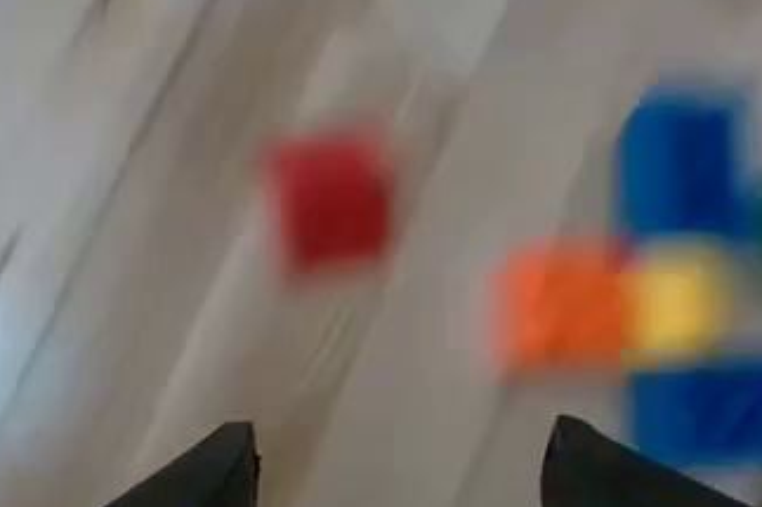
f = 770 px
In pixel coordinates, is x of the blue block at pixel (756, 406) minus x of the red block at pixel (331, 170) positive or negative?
Positive.
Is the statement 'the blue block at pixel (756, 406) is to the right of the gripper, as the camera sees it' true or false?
True.
